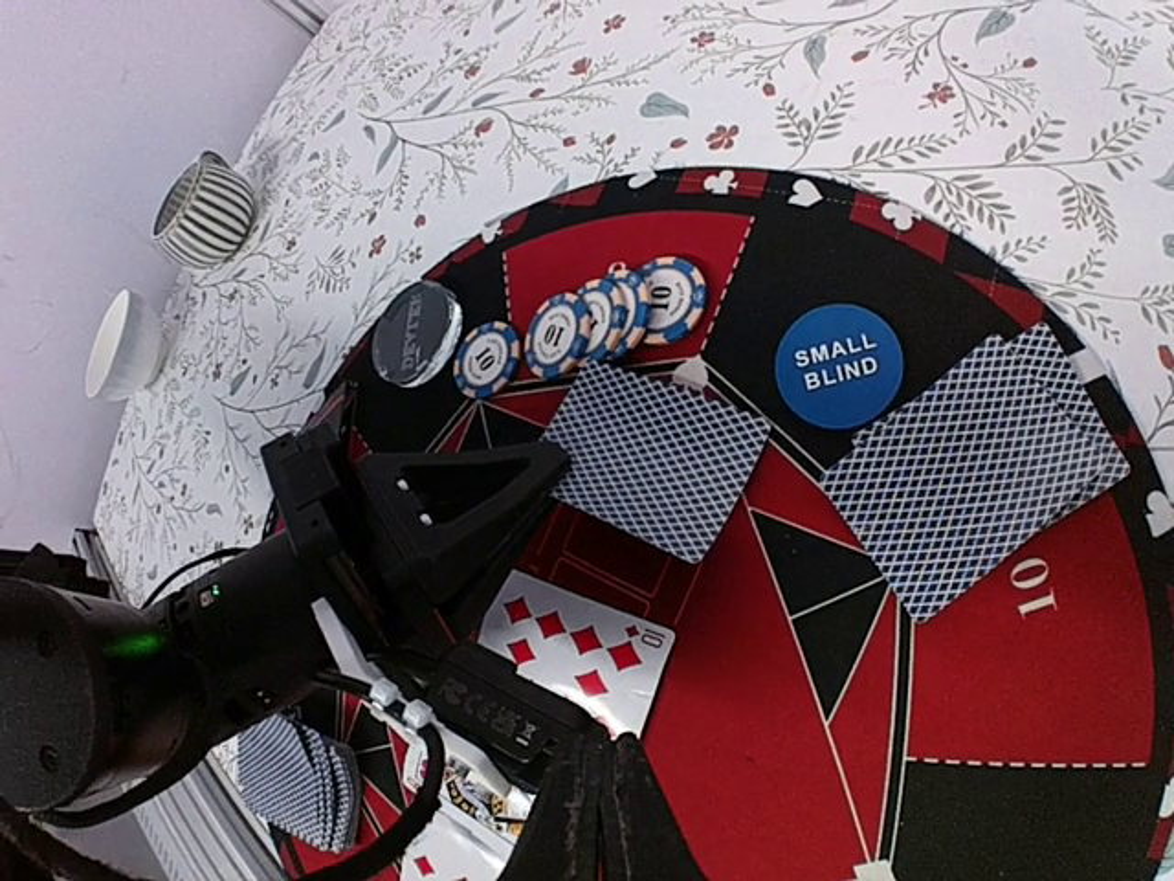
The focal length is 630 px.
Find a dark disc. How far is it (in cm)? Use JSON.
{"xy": [419, 334], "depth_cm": 32.4}
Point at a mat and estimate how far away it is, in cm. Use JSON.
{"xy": [1028, 716], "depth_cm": 15.3}
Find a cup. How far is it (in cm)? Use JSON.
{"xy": [202, 208], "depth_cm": 45.6}
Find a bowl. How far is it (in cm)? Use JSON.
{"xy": [125, 344], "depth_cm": 48.7}
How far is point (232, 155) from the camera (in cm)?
64.6
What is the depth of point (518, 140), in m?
0.34
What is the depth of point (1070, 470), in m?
0.16
